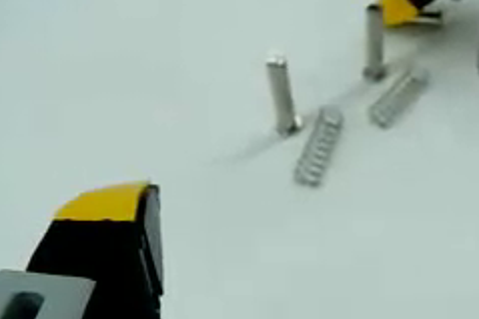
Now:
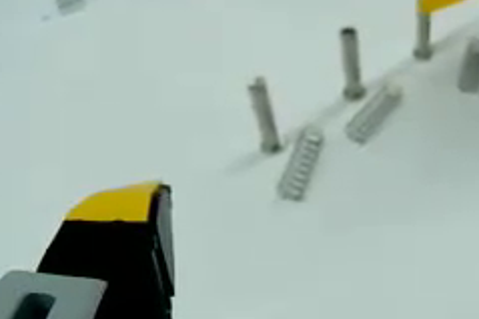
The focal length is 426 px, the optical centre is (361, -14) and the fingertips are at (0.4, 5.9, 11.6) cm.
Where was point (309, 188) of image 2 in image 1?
[326, 173]
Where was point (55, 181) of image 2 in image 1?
[53, 161]
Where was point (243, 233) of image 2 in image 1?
[255, 221]
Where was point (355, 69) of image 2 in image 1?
[378, 48]
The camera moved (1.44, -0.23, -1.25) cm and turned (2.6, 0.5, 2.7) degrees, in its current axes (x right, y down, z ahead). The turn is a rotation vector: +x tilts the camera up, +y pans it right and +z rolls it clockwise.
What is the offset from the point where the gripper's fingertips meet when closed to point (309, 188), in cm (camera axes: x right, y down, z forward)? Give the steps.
Same point in image 1: (326, 173)
Lens distortion: too large to triangulate
Estimated depth ≈ 23.9 cm
Right of the camera ≈ -3.2 cm
Down from the camera ≈ 12.4 cm
Offset = (right, down, depth) - fingertips = (-3.2, 12.4, 23.9) - (0.4, 5.9, 11.6) = (-3.6, 6.5, 12.3) cm
Between the fingers? no
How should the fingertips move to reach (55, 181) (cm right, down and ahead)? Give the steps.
Same point in image 1: (53, 161)
Lens distortion: too large to triangulate
Estimated depth ≈ 22.5 cm
Right of the camera ≈ -22.2 cm
Down from the camera ≈ 14.1 cm
Offset = (right, down, depth) - fingertips = (-22.2, 14.1, 22.5) - (0.4, 5.9, 11.6) = (-22.6, 8.2, 10.9) cm
Between the fingers? no
